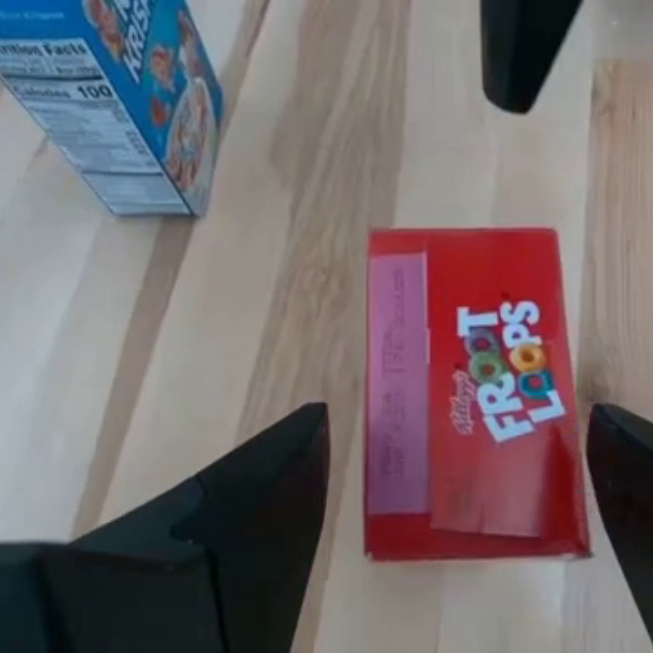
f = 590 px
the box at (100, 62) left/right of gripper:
left
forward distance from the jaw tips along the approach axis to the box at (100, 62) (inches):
4
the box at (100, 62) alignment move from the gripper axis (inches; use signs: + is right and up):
-4, 3
